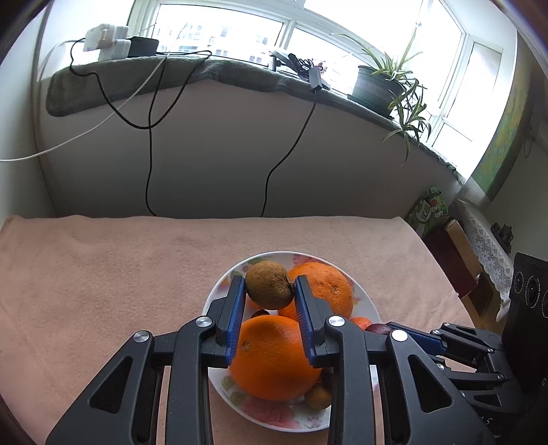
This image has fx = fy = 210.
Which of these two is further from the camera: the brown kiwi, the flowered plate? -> the flowered plate
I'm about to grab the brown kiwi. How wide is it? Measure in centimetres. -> 2.5 cm
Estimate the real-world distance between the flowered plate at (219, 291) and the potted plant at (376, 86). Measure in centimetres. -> 55.6 cm
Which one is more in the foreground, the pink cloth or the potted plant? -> the pink cloth
